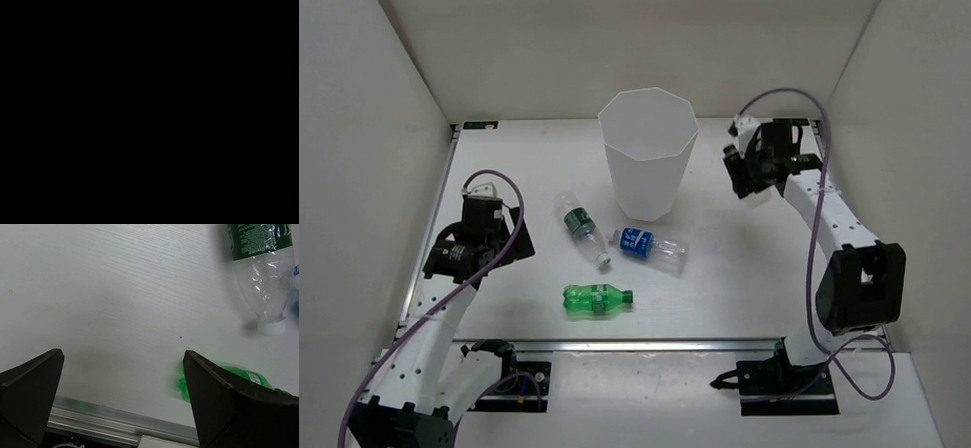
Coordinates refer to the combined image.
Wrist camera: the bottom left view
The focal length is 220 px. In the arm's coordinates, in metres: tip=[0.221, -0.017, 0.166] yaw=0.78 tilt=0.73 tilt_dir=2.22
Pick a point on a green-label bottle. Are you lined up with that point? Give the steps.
Green-label bottle: at (260, 243)
Spot straight below the gripper: (114, 323)
Offset right in the picture ~ 0.161 m
Offset up in the picture ~ 0.096 m
Picture right, in the arm's axes = (cos(yaw), sin(yaw)) = (cos(0.78), sin(0.78)) = (0.711, 0.703)
Picture up, in the arm's axes = (-sin(yaw), cos(yaw)) = (-0.703, 0.711)
Move = offset right * picture right + offset up * picture up = 0.161 * (0.711, 0.703) + 0.096 * (-0.703, 0.711) = (0.047, 0.181) m
New position = tip + move = (0.221, -0.017) + (0.047, 0.181) = (0.268, 0.164) m
Length of the move = sqrt(0.047**2 + 0.181**2) = 0.187 m
Lined up (within 0.02 m)? 0.187 >= 0.02, so no
